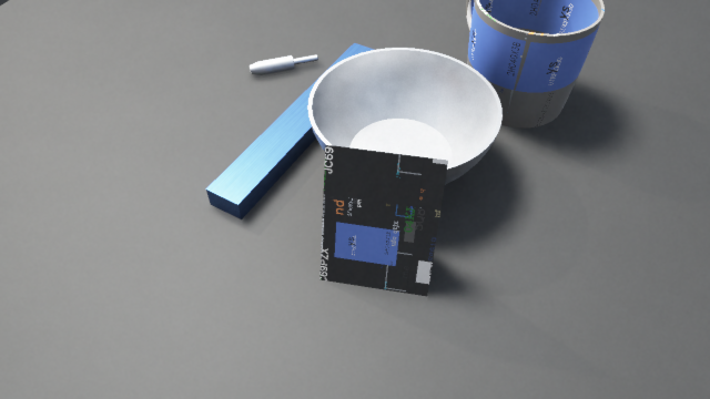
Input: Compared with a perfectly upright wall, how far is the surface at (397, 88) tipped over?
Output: About 33°
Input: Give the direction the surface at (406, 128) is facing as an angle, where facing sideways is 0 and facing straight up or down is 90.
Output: About 90°
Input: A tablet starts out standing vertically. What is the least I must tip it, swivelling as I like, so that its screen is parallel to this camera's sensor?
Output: About 49°
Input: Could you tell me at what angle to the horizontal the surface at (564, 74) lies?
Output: About 87°
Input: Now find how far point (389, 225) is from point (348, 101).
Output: About 10.7 centimetres
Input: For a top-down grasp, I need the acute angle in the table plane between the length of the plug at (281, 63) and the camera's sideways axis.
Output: About 17°
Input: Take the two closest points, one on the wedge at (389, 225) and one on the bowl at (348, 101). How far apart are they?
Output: About 1.2 centimetres
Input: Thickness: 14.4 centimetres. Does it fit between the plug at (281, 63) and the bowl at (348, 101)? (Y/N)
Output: N
